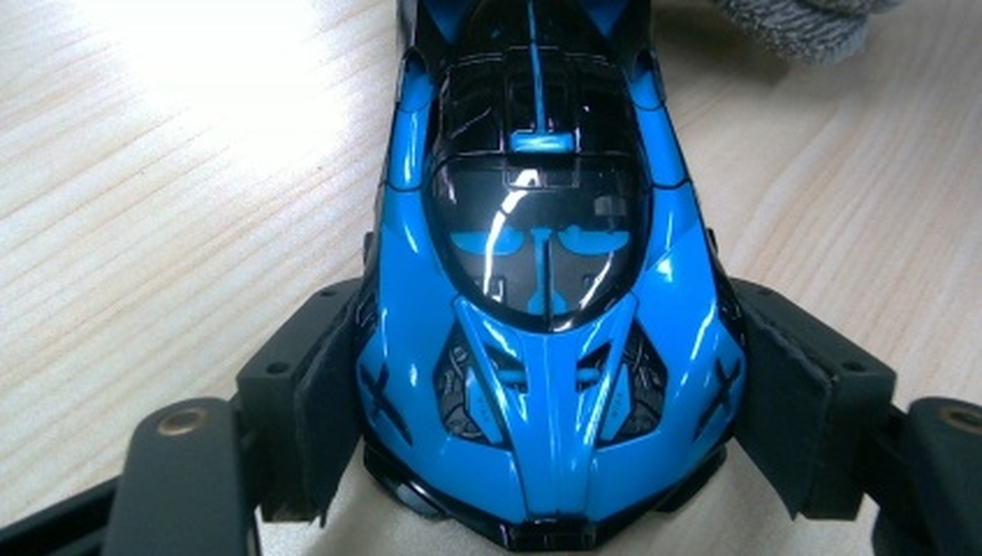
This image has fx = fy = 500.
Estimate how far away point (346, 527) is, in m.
0.09
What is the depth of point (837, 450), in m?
0.06
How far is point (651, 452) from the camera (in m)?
0.07
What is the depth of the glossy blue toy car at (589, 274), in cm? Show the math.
Actual span: about 5.8 cm
Endpoints: (367, 274), (723, 274)
Apparent span = 723 - 367 = 356 px
Depth = focal length * actual span / apparent span = 500 * 5.8 / 356 = 8.1 cm
